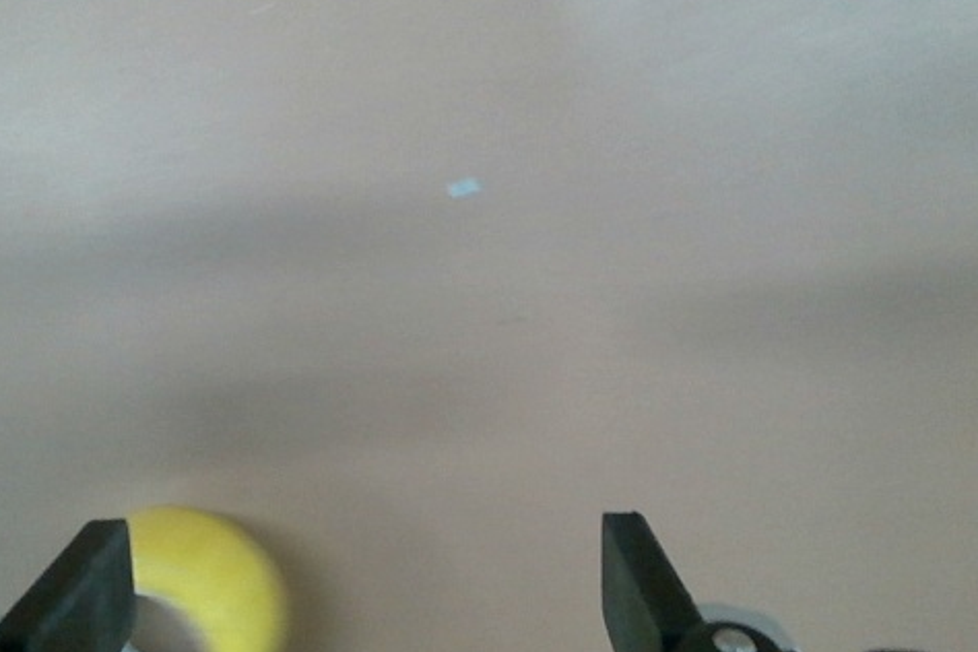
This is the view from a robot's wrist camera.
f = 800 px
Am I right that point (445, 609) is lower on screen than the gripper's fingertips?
Yes.
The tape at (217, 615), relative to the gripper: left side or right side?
From what I can see, left.
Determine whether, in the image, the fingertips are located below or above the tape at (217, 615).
The fingertips appear above the tape at (217, 615) in the image.
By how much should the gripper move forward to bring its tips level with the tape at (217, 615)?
7.0 inches or so.
